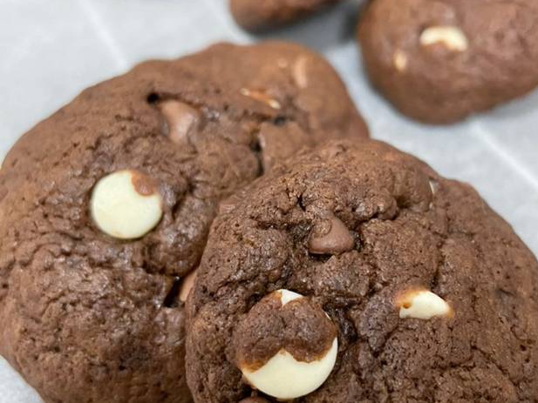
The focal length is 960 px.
The white chocolate chip at (292, 374) from the milk chocolate chip at (330, 238), distance? Answer in a sentence. Answer: The distance is about 1.7 cm.
Pixel (356, 182) — depth? Answer in a sentence. Answer: Pixel (356, 182) sits about 12.2 cm away.
What distance separates the milk chocolate chip at (330, 238) from the camera? Tell me briefly. Answer: Looks like 11.7 cm.
how far away is the white chocolate chip at (292, 374) from the camera in this shot
Answer in a sentence. Answer: The depth is 11.1 cm.
camera to pixel (115, 258) distance pls
Tell me briefly. Answer: 12.8 cm or so.
